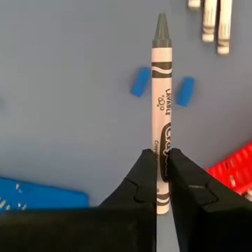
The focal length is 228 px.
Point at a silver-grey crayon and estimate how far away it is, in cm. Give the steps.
Location: (160, 83)
Edges: (161, 13), (161, 214)
Apparent span = 214 - 13 = 201 px
Real span ≈ 8.7 cm
Depth = focal length · real span / apparent span = 228 · 8.7 / 201 = 9.9 cm
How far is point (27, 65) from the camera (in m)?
0.19
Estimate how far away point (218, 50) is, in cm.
17.9
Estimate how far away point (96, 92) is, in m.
0.20
